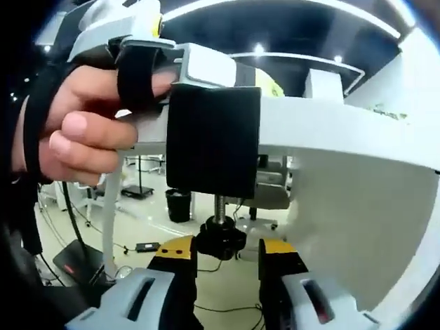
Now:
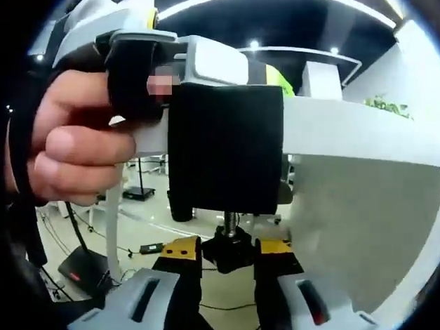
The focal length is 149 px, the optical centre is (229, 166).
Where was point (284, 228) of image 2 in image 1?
[280, 233]
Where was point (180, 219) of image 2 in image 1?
[177, 220]
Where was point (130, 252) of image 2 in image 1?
[125, 249]
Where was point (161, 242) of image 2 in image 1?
[157, 241]
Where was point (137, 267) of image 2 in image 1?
[132, 265]
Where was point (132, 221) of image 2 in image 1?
[130, 219]
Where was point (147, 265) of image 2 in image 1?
[142, 264]
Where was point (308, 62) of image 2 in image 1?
[311, 70]
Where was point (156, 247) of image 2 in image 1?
[151, 246]
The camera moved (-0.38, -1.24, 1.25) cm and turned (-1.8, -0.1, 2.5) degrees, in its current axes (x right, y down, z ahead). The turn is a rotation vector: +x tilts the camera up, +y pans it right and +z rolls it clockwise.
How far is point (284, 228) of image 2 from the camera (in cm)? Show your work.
In image 1: (280, 233)
Lens distortion: too large to triangulate
Depth by eye ~ 116.1 cm
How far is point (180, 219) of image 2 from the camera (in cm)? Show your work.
In image 1: (177, 220)
Lens distortion: too large to triangulate
Depth by eye ~ 133.8 cm
